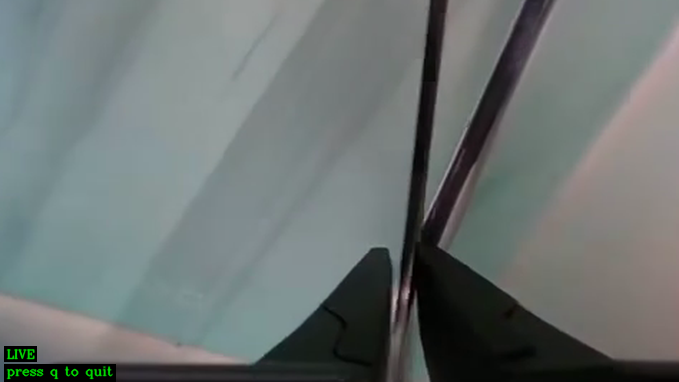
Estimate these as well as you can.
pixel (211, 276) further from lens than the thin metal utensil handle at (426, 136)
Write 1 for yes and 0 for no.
1

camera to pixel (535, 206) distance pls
Approx. 10.7cm.

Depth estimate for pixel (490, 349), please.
Approx. 6.0cm.

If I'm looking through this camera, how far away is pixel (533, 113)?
Approx. 9.6cm.

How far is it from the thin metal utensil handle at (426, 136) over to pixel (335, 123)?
Approx. 2.0cm.

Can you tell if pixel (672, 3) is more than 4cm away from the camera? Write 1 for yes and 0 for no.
1

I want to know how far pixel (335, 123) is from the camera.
Approx. 10.1cm.

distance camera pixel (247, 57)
Approx. 9.5cm.

